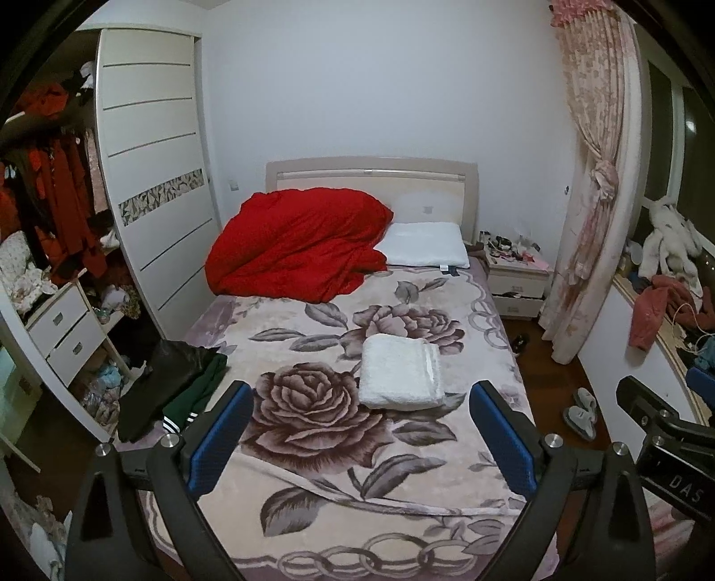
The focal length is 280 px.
### Kindly provide the distance between the floral blanket at [313, 447] and pixel [489, 214]. Report lengths in meters. Round it.
1.9 metres

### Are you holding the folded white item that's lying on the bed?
No, it's resting on the bed.

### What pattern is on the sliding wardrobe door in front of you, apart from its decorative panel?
Thin horizontal lines

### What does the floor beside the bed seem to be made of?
It seems to be made of dark reddish-brown wood.

